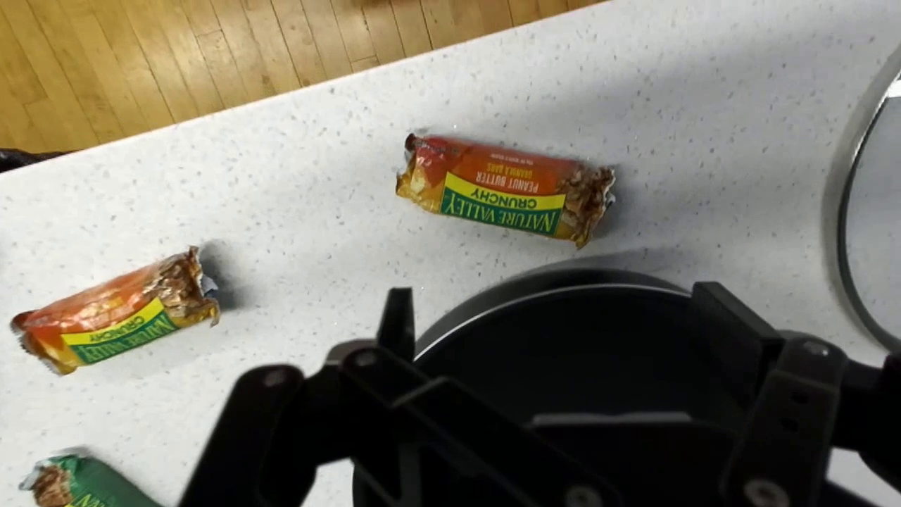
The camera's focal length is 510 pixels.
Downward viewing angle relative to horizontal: 69°
